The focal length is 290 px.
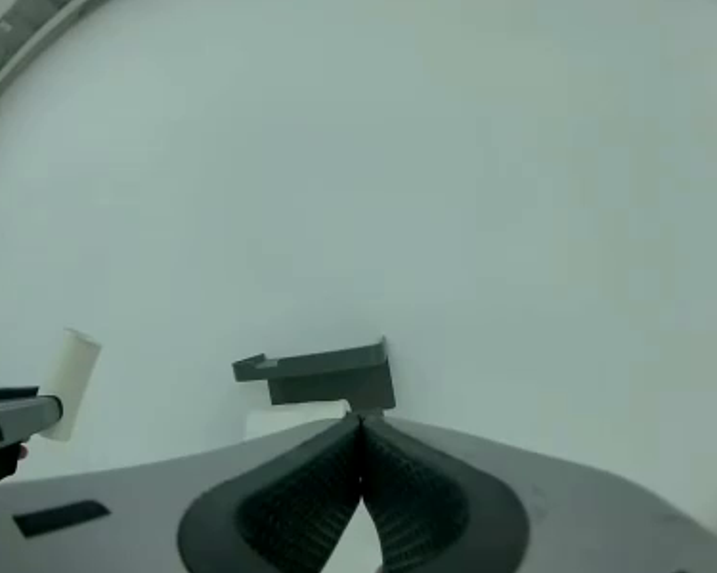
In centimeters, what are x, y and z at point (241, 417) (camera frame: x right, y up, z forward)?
(-18.1, -20.7, 41.6)

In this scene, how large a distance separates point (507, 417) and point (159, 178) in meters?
0.735

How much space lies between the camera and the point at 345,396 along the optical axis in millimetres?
376

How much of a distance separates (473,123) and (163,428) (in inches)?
29.63

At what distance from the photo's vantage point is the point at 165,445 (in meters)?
0.431

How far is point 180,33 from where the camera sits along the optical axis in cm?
53.5

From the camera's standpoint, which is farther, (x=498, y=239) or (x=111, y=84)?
(x=111, y=84)

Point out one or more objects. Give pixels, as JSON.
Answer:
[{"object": "holder", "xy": [324, 377]}]

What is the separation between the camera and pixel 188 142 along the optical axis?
1.583 feet

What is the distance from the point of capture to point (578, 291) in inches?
14.68

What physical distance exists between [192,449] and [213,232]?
0.378 meters

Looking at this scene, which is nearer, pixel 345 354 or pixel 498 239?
pixel 345 354

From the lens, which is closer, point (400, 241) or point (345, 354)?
point (345, 354)

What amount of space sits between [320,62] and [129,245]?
522 mm

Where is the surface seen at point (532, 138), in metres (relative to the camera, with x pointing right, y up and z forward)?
(0.291, 0.243, 0.402)

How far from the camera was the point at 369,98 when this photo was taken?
442 mm

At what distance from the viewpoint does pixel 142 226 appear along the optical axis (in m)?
0.477

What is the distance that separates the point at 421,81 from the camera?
43.5cm
